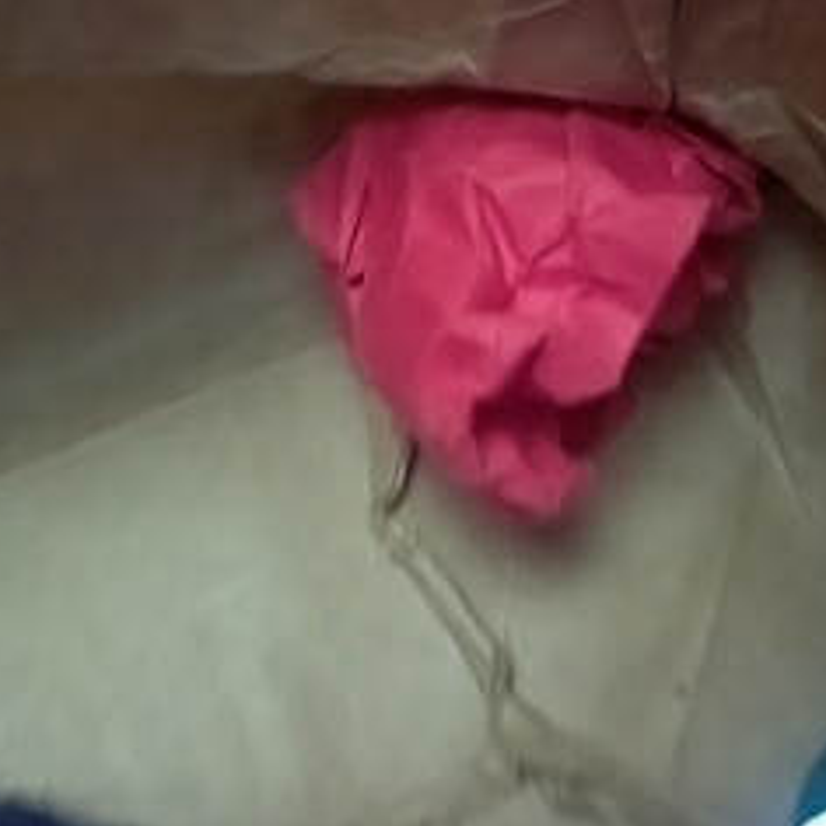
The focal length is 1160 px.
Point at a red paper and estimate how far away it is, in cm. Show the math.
Position in the image: (509, 239)
Opposite edges: (392, 406), (602, 109)
Size in pixels = √((602 − 392)² + (406 − 109)²) = 364 px
Actual size ≈ 4.0 cm
Depth = focal length × actual size / size in pixels = 1160 × 4.0 / 364 = 12.7 cm
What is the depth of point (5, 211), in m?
0.160
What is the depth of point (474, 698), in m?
0.152
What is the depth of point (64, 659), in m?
0.155
